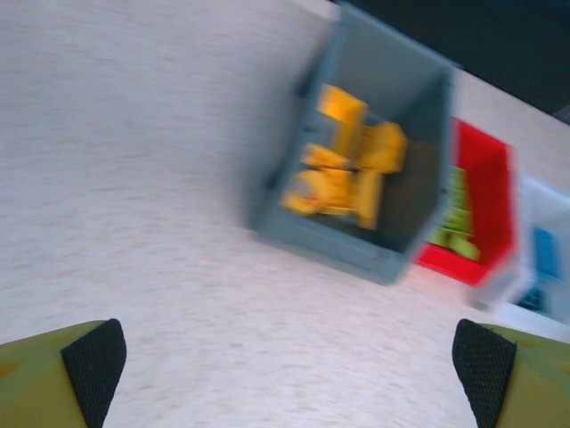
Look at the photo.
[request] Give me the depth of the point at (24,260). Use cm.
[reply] 28.7 cm
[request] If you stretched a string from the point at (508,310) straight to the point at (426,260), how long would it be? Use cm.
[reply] 11.3 cm
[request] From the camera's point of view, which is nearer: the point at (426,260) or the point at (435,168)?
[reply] the point at (435,168)
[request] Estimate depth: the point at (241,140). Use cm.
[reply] 39.7 cm
